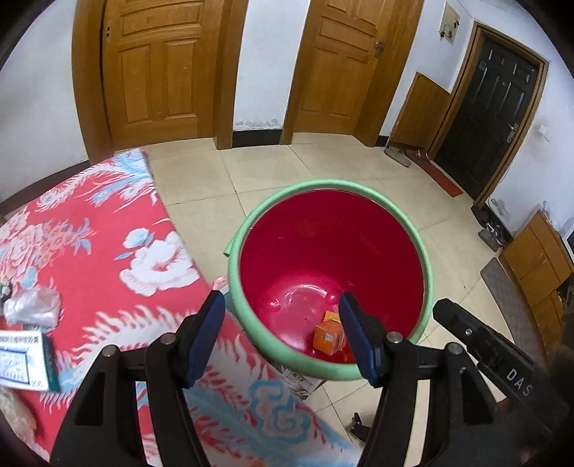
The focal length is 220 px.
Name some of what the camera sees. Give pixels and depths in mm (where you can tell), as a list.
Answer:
- crumpled clear plastic bag [32, 305]
- orange cardboard box [328, 338]
- beige tiled floor [323, 162]: 1448 mm

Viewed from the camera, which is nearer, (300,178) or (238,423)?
(238,423)

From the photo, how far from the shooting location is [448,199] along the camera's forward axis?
1561 mm

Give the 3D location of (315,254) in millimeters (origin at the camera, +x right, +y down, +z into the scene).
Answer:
(57, 31, 401)

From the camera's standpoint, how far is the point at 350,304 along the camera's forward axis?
0.101 metres

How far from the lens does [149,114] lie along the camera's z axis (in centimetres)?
111.5

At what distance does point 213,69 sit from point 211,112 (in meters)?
0.319

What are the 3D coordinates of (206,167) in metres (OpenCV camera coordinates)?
(-0.456, -0.414, 1.197)

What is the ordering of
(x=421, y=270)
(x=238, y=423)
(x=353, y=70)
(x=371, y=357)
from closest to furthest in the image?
(x=371, y=357) < (x=238, y=423) < (x=421, y=270) < (x=353, y=70)

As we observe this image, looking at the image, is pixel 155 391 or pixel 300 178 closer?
pixel 155 391

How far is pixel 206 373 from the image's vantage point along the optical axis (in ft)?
0.380

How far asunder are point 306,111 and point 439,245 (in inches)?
54.66

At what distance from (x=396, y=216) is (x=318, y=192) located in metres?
0.114

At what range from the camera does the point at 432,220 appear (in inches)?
50.15

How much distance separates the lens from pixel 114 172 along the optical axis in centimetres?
22.8

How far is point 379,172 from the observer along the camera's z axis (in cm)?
153.2

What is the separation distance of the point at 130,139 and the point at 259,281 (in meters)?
1.521

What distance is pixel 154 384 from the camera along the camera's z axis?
0.049m
